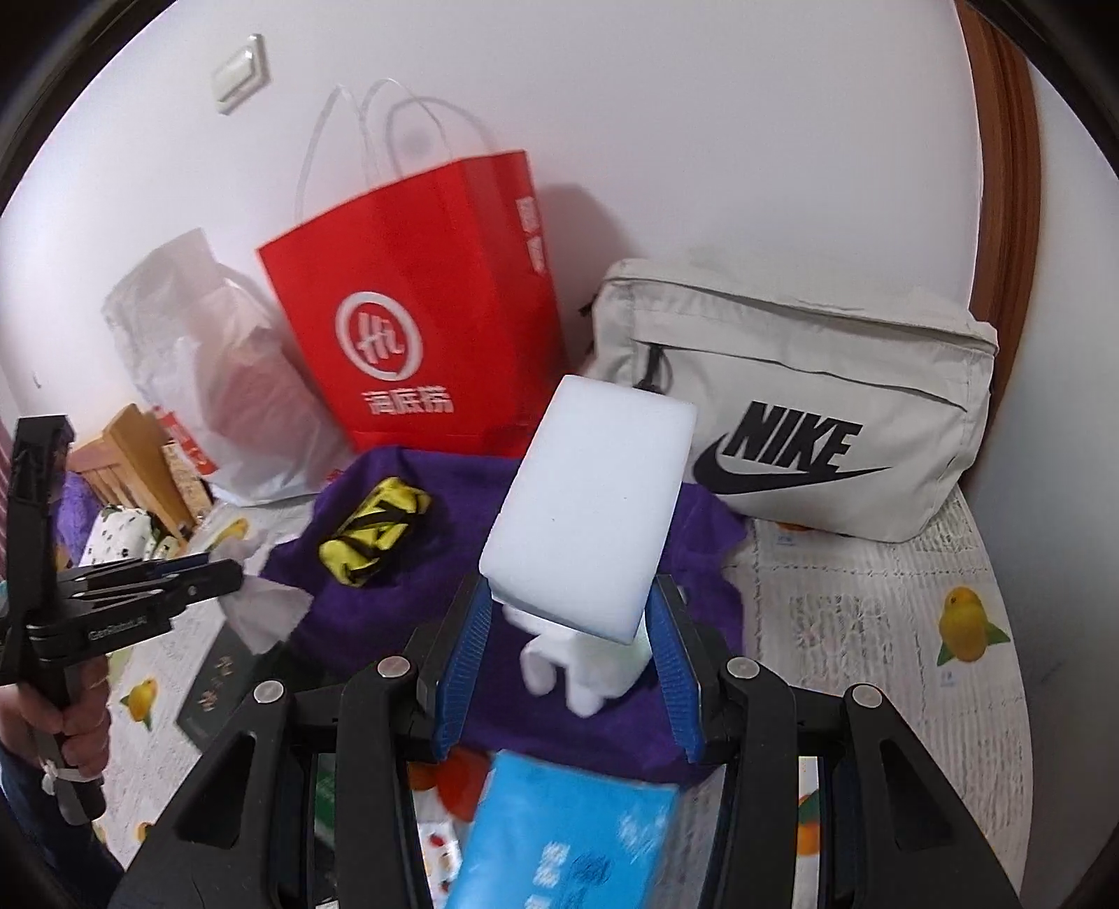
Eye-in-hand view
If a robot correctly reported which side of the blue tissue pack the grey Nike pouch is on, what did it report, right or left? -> right
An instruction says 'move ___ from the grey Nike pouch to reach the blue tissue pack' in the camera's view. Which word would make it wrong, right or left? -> right
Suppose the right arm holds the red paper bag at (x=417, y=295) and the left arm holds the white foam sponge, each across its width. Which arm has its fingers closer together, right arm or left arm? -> left arm
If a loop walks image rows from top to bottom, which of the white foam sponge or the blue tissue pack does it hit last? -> the blue tissue pack
